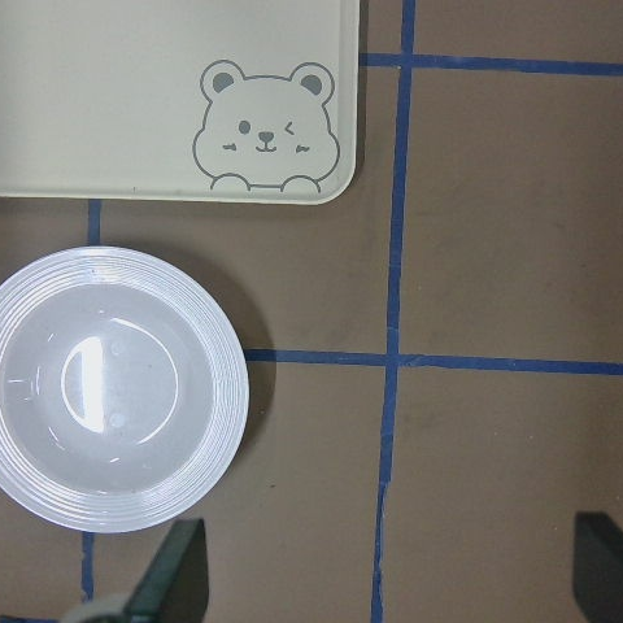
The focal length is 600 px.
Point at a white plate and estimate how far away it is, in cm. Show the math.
Location: (107, 386)
Edges: (103, 247), (103, 531)
Apparent span = 531 - 247 = 284 px
True span: about 22.4 cm
Depth = focal length * true span / apparent span = 600 * 22.4 / 284 = 47.3 cm
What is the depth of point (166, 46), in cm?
47.3
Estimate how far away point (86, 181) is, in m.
0.48
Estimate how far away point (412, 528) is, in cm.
50.5
